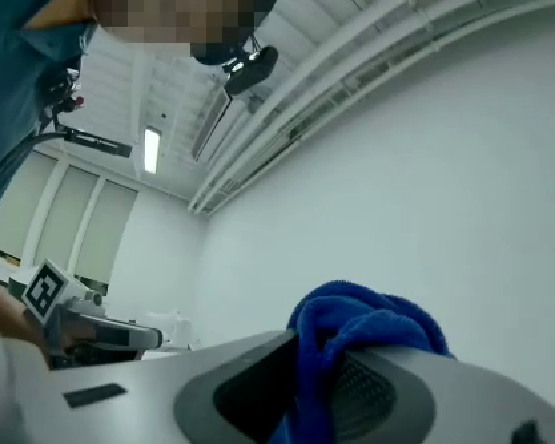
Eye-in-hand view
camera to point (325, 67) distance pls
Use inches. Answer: Approximately 55.5 inches
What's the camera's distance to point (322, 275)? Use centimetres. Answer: Approximately 112.0 centimetres
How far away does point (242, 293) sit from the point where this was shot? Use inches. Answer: Approximately 75.3 inches
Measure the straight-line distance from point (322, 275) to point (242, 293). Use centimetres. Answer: Approximately 107.0 centimetres
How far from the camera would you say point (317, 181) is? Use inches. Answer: Approximately 58.6 inches
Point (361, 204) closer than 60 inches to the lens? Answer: Yes
